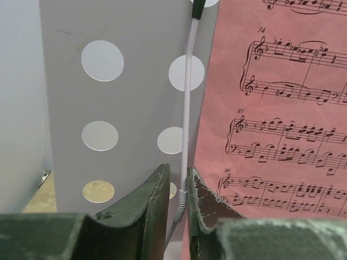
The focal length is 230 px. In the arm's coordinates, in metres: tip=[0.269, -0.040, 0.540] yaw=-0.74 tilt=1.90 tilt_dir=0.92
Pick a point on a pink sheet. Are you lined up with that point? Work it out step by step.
Pink sheet: pixel (309, 108)
Going straight down, the gripper lands at: (178, 169)
Error right in the image ~ 0.069 m
Error up in the image ~ 0.015 m
Image right, in the arm's axes = (cos(yaw), sin(yaw)) = (cos(-0.74), sin(-0.74)) = (0.738, -0.674)
Image up, in the arm's axes = (-sin(yaw), cos(yaw)) = (0.674, 0.738)
Move = error right * image right + error up * image up = 0.069 * (0.738, -0.674) + 0.015 * (0.674, 0.738) = (0.061, -0.035) m
New position = tip + move = (0.269, -0.040) + (0.061, -0.035) = (0.330, -0.075) m
Distance to move = sqrt(0.061**2 + (-0.035)**2) = 0.070 m
Lined up (within 0.02 m)? 0.070 >= 0.02, so no
